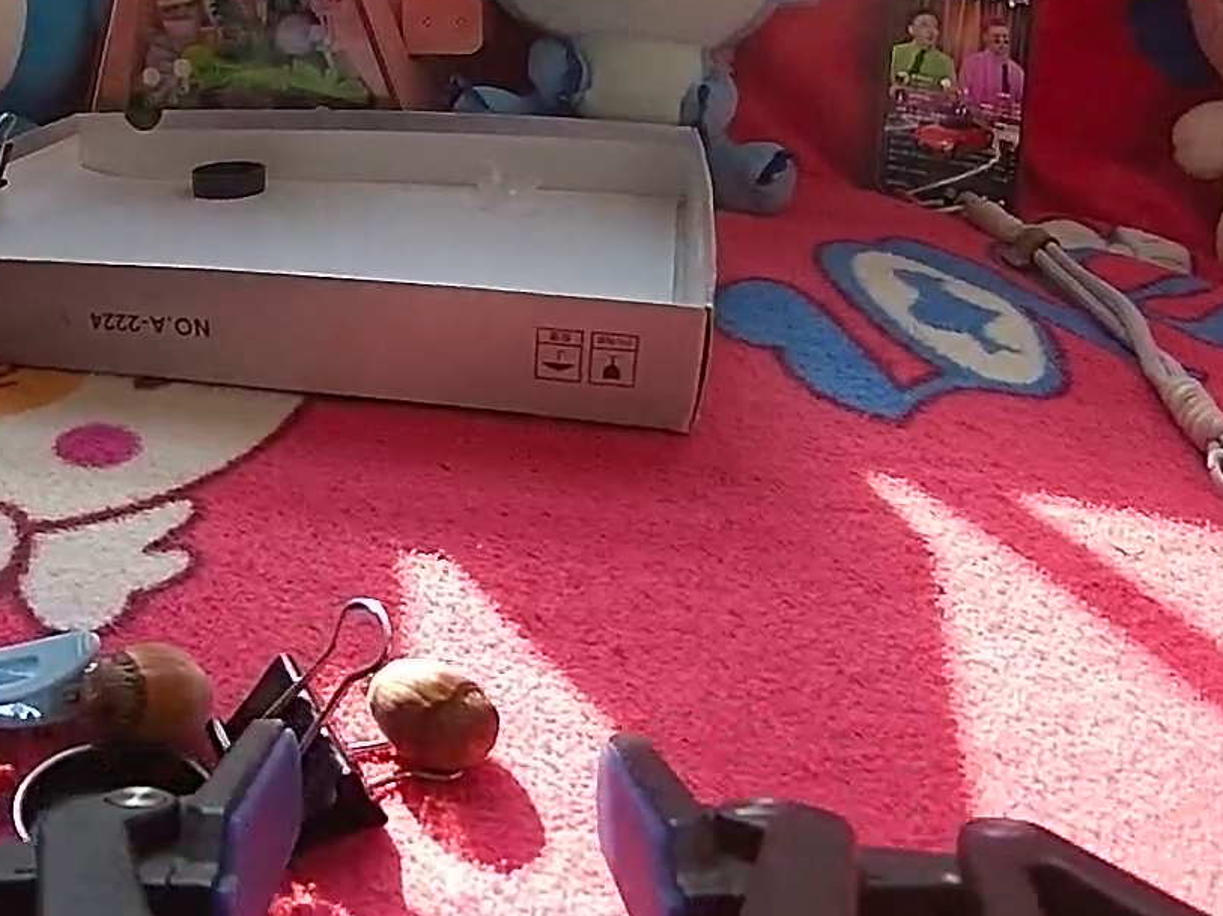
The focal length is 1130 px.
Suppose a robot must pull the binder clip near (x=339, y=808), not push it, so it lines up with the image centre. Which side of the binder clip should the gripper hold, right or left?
Right.
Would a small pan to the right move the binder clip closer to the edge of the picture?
Yes.
